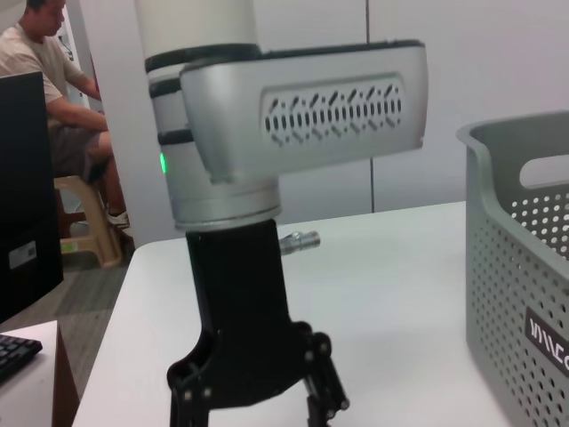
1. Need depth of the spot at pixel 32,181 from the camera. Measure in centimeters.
81.1 cm, roughly.
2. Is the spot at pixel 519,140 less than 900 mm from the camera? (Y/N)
Y
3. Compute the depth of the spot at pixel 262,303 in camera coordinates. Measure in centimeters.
It's about 28.1 cm away.
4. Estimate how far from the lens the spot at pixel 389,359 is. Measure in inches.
18.7 in.
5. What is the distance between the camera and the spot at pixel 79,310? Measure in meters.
2.090 m or so.
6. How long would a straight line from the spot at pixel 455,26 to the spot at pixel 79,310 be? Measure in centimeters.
About 180.9 cm, straight-line.
